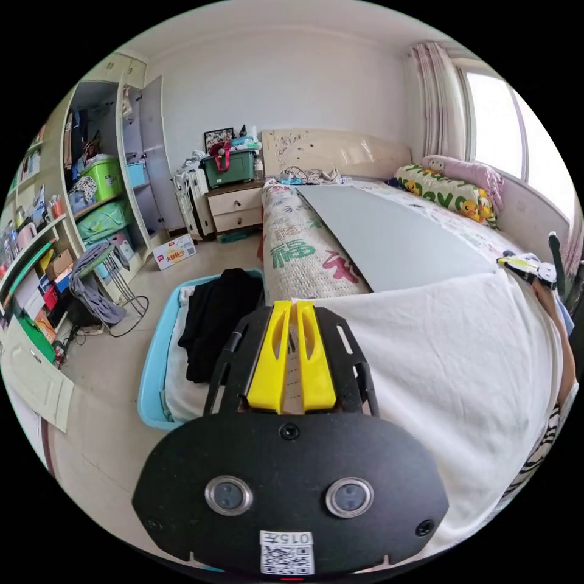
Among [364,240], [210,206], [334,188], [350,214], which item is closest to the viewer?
[364,240]

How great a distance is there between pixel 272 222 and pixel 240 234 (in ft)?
5.251

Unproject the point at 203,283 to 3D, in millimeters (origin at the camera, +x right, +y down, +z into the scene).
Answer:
(-487, -73, 850)

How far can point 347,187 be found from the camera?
1487mm

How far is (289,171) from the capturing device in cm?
186.7

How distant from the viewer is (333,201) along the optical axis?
86.7cm

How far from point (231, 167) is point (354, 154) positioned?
1999 mm

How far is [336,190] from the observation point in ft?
4.223

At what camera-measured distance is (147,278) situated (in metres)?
1.697

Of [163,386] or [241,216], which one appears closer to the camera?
[163,386]

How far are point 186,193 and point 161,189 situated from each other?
1012 mm

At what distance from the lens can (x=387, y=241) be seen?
1.469 feet

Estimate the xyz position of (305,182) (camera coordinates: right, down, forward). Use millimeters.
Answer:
(150, -1385, 1783)

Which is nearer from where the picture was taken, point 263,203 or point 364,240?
point 364,240

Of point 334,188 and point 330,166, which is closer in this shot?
point 334,188

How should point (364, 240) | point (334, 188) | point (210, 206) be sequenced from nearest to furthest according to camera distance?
point (364, 240), point (334, 188), point (210, 206)

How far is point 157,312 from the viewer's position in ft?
4.073

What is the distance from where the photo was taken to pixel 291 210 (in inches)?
33.44

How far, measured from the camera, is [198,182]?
1.676 metres

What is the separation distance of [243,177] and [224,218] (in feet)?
2.112

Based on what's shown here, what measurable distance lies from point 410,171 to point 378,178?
93.0 centimetres

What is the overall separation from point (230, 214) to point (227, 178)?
22.40 inches

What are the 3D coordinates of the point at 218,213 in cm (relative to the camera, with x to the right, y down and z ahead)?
(-96.0, -106.4, 190.5)
